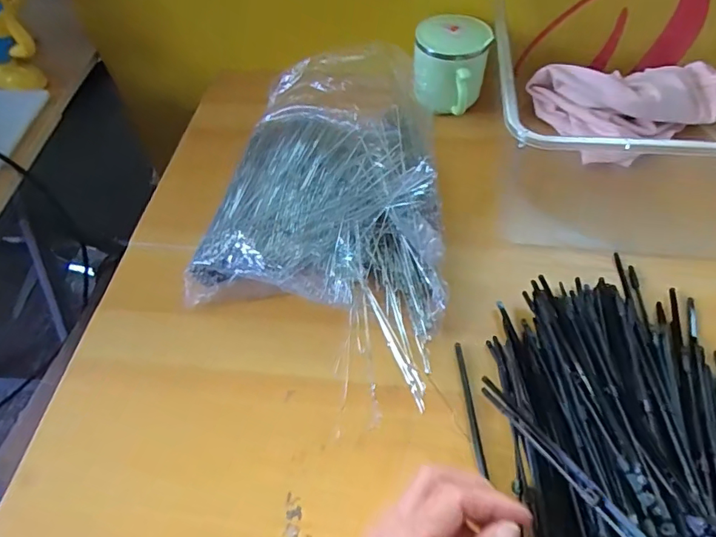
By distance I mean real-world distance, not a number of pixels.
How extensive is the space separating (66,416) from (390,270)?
10.82 inches

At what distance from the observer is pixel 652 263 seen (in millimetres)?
420

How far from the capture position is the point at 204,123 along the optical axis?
1.874 feet

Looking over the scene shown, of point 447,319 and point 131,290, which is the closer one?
point 447,319

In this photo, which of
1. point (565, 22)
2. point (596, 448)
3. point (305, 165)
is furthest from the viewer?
point (565, 22)

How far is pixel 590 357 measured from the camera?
34.1 centimetres

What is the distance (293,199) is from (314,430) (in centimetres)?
19.3

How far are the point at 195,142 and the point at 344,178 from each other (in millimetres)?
215

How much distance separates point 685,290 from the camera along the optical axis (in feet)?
1.321

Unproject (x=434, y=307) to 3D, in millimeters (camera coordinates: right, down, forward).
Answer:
(61, 31, 386)

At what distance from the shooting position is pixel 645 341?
36.2cm

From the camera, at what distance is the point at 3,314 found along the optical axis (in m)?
1.026

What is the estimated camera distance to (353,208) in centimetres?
41.9

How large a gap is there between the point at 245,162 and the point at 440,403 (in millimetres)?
280

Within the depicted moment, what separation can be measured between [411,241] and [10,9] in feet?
1.719

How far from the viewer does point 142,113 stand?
0.676 meters

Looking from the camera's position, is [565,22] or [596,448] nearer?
[596,448]

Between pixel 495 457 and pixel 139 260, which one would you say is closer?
pixel 495 457

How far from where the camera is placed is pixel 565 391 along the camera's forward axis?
1.084ft

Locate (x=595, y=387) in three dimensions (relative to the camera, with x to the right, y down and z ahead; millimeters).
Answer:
(158, 79, 322)

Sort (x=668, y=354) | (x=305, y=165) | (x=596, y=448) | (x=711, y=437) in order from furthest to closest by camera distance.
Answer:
(x=305, y=165) > (x=668, y=354) > (x=711, y=437) > (x=596, y=448)

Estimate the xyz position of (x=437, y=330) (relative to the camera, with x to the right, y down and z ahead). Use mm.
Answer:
(63, 49, 383)

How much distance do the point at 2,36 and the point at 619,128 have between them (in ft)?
2.253
